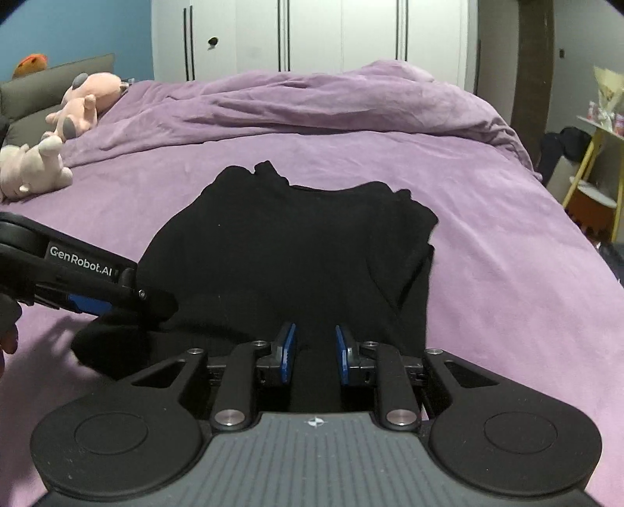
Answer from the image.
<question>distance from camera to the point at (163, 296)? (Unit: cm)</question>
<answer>approximately 15.6 centimeters</answer>
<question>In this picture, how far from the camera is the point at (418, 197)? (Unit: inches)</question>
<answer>approximately 12.4 inches</answer>
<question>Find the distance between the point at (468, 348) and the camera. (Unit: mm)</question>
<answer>approximately 155 millimeters</answer>
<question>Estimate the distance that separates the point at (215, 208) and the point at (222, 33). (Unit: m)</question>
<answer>approximately 2.166 meters</answer>
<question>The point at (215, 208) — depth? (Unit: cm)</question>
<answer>approximately 24.8 centimeters</answer>
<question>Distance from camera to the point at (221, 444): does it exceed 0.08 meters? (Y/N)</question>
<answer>N</answer>
